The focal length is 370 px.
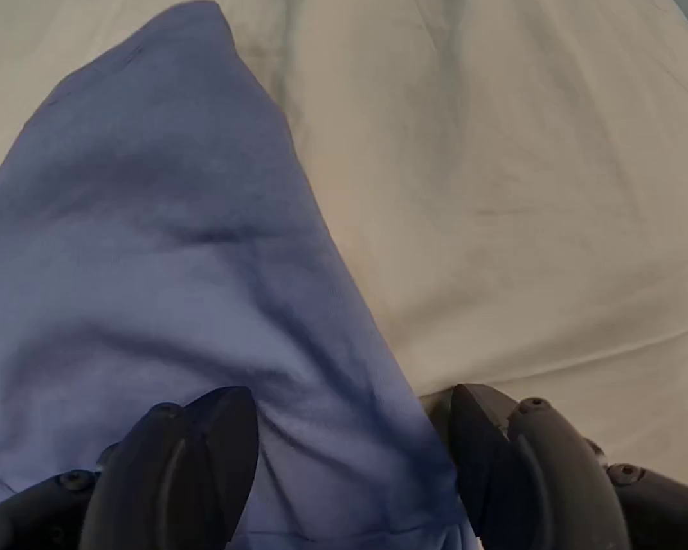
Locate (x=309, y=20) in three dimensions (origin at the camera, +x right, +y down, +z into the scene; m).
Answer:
(-0.014, -0.102, 0.124)

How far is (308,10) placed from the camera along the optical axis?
12.5cm

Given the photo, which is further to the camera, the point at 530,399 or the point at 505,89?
the point at 505,89

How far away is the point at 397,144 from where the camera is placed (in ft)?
0.376

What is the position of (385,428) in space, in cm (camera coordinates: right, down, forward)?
(1.2, 4.4, 9.8)

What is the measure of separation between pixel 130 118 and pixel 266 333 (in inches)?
3.48

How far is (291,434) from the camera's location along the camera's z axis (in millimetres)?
101

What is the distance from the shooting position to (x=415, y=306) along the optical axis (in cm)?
10.7

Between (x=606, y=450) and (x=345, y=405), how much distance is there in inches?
3.75

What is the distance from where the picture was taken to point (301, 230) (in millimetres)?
110

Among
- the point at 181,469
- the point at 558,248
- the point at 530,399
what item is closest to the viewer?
the point at 181,469

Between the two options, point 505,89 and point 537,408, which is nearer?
point 537,408

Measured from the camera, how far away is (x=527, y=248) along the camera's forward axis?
110mm

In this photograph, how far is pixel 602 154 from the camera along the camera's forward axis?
0.116 m

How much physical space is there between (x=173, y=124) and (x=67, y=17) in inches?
5.24

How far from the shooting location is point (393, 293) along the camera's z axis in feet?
0.353

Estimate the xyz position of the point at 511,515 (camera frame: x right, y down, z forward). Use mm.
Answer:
(38, 57, 68)

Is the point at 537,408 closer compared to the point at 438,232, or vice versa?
the point at 537,408

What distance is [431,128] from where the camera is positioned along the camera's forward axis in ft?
0.380

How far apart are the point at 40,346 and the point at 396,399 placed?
123 mm

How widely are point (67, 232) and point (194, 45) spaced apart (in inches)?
3.27

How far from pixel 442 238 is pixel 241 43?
108 mm

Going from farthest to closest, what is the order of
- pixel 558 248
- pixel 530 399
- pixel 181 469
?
pixel 558 248, pixel 530 399, pixel 181 469
